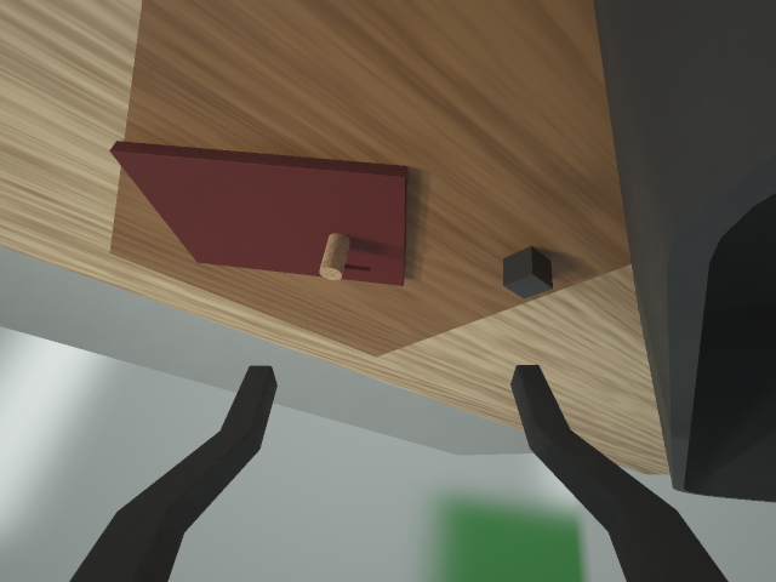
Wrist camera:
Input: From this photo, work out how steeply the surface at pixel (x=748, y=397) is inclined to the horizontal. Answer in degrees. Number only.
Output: 90
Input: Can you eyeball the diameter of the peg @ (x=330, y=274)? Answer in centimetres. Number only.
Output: 1.4
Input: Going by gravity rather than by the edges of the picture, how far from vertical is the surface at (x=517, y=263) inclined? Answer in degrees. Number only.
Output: 0
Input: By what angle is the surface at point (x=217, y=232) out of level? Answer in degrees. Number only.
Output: 0
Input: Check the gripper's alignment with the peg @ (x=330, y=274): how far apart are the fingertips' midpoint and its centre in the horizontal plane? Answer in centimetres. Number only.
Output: 8.1
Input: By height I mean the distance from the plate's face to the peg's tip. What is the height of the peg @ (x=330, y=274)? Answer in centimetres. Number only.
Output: 2.6
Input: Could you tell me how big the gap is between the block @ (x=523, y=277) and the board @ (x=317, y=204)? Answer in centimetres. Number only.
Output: 6.5
